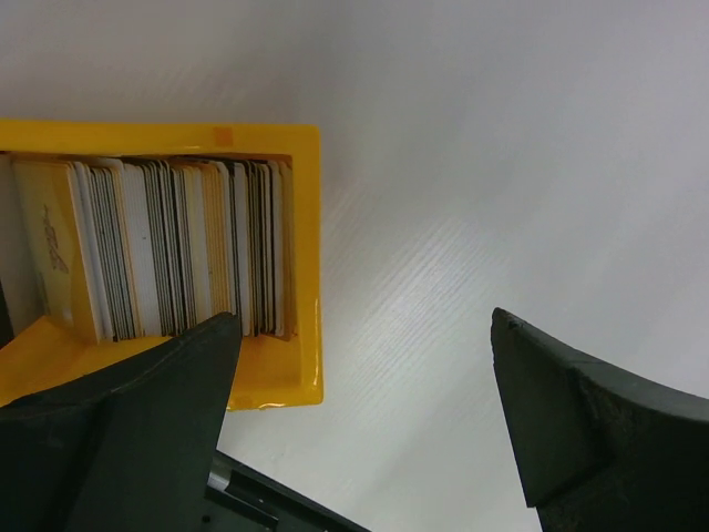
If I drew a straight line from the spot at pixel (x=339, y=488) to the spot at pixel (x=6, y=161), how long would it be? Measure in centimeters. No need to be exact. Looks like 28 cm.
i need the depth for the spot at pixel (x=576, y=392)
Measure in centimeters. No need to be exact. 9 cm.
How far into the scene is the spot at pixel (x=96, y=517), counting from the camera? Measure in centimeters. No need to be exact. Somewhere near 7 cm.
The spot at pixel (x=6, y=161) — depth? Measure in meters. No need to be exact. I'd estimate 0.20 m.
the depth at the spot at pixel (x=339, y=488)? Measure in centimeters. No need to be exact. Roughly 31 cm from the viewpoint.
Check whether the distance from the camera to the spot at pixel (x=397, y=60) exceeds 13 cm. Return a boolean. True
